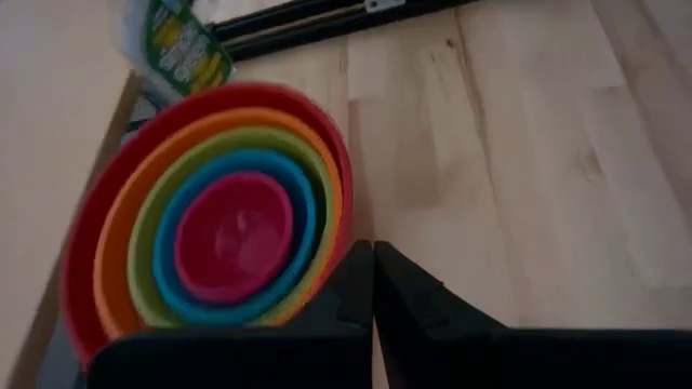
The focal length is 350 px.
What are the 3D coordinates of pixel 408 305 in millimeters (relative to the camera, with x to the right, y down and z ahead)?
(12, 21, 70)

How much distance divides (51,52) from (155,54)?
16.26 inches

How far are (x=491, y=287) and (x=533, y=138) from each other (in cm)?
14.6

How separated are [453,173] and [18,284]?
1.684ft

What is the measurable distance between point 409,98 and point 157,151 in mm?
260

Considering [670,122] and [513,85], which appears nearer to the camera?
[670,122]

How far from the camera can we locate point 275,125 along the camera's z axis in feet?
0.998

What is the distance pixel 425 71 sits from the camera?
1.293 feet

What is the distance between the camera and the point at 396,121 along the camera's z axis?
0.379m

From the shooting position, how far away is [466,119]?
13.95 inches

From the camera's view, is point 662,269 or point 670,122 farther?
point 670,122

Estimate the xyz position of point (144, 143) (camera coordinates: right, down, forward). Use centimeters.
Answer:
(-19.1, -5.1, 32.5)

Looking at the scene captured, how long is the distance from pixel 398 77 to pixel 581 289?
0.278 metres

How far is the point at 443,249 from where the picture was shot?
311 millimetres

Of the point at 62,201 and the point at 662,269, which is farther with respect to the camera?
the point at 62,201

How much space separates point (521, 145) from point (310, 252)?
0.220 m

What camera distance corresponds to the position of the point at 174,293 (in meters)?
0.289

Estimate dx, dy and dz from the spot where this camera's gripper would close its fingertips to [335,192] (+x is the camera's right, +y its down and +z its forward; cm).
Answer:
(-1.9, -2.3, 14.6)

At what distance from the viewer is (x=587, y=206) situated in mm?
288

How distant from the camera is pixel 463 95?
36.7cm

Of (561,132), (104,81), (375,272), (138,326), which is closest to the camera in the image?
(375,272)

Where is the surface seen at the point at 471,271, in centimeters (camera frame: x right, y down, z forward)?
(10.5, 6.3, 29.6)

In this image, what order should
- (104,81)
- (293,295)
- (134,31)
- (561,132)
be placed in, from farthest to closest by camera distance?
(104,81), (134,31), (561,132), (293,295)

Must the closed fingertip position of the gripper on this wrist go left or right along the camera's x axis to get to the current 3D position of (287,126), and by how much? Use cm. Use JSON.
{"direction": "left", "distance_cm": 6.2}

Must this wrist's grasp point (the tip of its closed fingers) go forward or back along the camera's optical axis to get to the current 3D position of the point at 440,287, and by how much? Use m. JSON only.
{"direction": "back", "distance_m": 0.035}

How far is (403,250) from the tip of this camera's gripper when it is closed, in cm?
21.8

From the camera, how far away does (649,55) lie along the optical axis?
32.3cm
